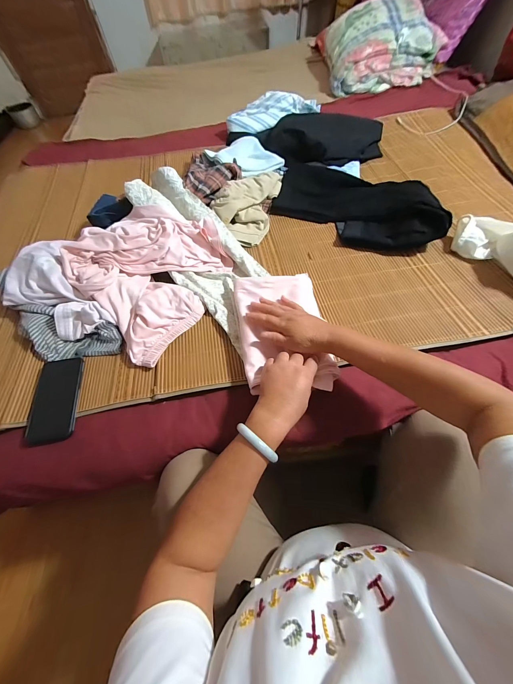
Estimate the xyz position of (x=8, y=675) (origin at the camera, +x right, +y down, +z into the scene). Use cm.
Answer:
(-63.0, 84.3, 63.2)

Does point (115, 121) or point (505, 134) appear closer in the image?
point (505, 134)

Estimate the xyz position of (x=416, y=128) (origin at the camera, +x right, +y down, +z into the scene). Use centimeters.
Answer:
(59.1, -79.5, 93.3)

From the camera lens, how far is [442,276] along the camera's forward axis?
605mm

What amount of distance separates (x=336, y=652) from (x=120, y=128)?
5.502ft

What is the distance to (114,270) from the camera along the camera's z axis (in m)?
0.578

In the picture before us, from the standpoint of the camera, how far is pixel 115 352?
1.711 feet

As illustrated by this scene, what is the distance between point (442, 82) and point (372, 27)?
378mm

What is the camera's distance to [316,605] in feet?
0.799

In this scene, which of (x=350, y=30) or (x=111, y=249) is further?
(x=350, y=30)

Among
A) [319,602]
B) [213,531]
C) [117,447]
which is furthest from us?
[117,447]

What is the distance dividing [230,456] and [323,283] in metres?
0.443

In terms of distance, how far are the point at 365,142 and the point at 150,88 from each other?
1.216 metres

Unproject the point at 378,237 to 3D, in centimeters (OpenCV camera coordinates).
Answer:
(31.0, -27.0, 64.4)

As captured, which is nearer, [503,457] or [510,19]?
[503,457]

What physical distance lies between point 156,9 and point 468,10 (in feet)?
6.499

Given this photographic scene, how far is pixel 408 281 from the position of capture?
606mm

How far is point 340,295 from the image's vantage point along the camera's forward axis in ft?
1.947

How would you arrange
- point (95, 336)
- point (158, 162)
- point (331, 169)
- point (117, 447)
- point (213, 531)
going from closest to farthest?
point (213, 531) → point (117, 447) → point (95, 336) → point (331, 169) → point (158, 162)

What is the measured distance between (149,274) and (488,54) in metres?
1.763

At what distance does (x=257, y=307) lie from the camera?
50.0 centimetres

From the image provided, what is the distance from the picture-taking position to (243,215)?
2.274ft

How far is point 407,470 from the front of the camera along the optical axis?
1.421ft
